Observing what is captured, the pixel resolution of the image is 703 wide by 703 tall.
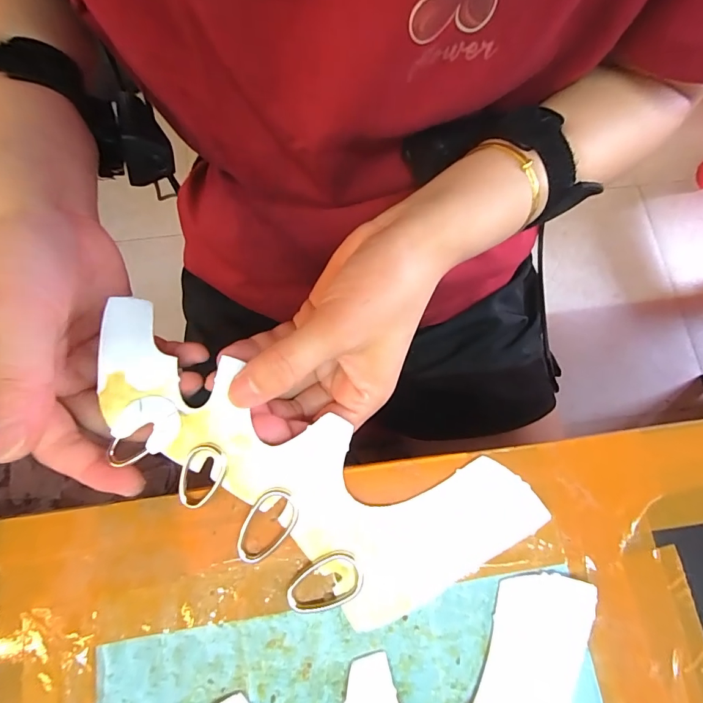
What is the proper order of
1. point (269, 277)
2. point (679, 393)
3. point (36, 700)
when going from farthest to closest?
1. point (679, 393)
2. point (269, 277)
3. point (36, 700)

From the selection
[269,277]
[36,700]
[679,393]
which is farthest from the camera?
[679,393]

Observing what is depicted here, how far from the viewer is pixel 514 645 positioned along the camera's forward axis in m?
0.169

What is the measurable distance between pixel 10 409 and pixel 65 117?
0.168 metres

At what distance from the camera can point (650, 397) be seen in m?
0.963

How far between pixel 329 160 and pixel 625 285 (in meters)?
1.038

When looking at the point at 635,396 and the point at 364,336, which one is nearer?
the point at 364,336

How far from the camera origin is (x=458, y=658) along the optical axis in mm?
169

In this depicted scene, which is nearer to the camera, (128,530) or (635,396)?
(128,530)

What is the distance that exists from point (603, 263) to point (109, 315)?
3.730ft

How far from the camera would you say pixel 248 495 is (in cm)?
17.7

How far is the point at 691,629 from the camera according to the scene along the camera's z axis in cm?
17.3

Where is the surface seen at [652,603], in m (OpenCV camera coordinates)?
(0.131, 0.110, 0.175)

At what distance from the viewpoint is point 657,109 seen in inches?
9.14

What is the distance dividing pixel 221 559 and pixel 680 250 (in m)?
1.315

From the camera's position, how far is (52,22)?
0.243m

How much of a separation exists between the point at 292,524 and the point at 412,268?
126 mm

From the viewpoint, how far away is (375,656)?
0.168m

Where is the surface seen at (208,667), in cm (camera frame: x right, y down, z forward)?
(-5.9, 13.0, 16.5)

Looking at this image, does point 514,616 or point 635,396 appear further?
point 635,396

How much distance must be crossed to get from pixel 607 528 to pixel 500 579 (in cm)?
5.5

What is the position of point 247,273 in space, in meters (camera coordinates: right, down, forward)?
(-0.089, -0.067, 0.344)

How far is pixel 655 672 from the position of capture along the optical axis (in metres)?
0.169
